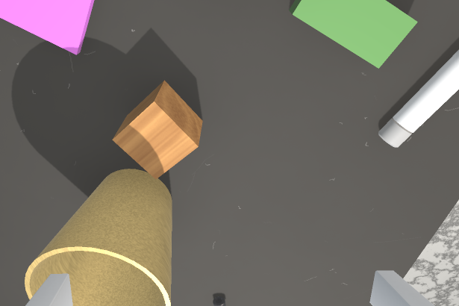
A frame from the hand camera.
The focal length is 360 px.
What's the horizontal offset of the cup seen at x=108, y=281 from the tool tip in this view? 70mm to the left
What's the forward offset of the cup seen at x=108, y=281 from the fingertips along the tool axis? About 150mm
How big is the sideways gap from the hand to the cube seen at x=160, y=130, and which way? 26mm to the left
